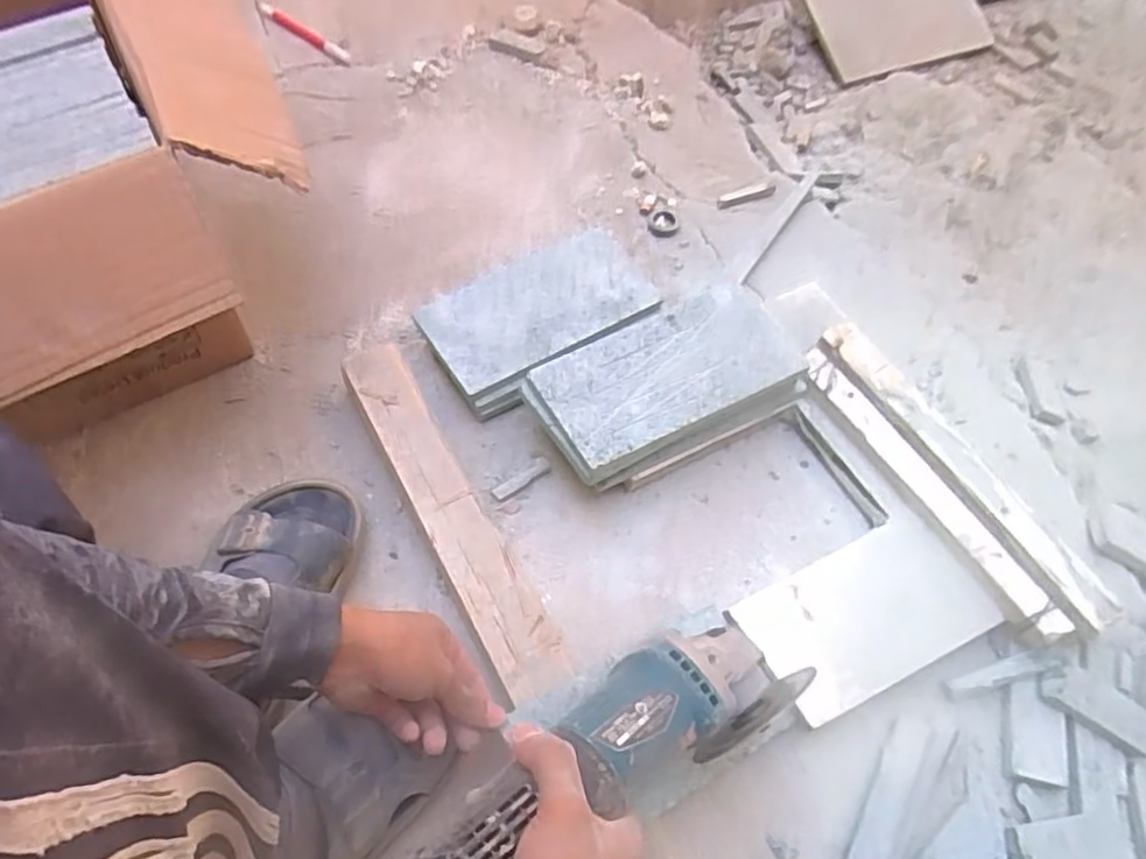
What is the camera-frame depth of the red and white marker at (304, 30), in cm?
87.4
